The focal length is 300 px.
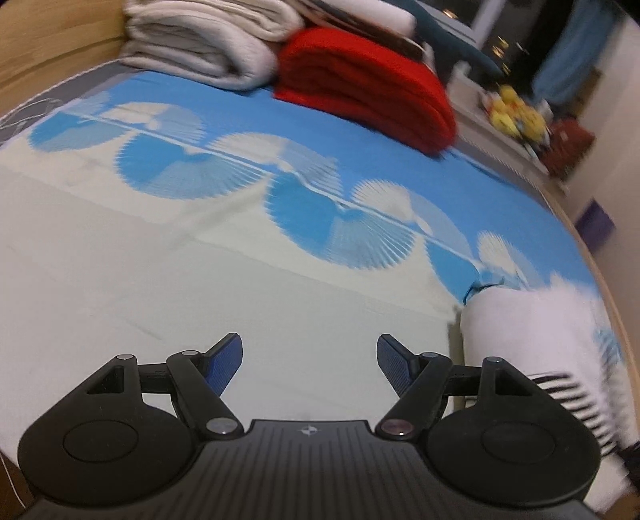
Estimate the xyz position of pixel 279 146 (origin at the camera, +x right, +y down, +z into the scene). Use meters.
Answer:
(-0.066, -0.247, 0.569)

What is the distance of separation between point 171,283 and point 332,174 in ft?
1.235

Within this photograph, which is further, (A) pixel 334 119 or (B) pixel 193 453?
(A) pixel 334 119

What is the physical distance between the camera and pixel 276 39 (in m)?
0.660

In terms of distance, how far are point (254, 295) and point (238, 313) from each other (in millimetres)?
30

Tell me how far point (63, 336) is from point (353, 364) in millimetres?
320

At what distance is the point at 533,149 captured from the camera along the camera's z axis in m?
1.158

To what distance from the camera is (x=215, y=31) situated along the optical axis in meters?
0.588

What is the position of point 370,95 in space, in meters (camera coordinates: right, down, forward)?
(0.161, -0.477, 0.710)

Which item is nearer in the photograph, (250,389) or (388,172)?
(250,389)

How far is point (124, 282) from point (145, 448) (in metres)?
0.300

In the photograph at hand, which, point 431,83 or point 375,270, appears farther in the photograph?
point 431,83

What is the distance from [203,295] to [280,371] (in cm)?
11.9

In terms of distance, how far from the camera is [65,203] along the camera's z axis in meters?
0.315

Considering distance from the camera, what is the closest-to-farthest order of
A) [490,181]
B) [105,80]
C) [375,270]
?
[375,270], [105,80], [490,181]

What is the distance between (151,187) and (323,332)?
0.328 m

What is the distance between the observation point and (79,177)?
35.1 cm

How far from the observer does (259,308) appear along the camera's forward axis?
0.326 metres

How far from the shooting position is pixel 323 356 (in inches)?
12.10

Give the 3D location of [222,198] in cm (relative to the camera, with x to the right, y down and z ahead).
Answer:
(-13.4, -10.2, 41.9)

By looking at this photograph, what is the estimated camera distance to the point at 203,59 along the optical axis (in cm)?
66.1

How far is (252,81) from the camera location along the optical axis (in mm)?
699

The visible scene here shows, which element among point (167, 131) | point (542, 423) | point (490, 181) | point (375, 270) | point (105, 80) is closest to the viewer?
point (542, 423)
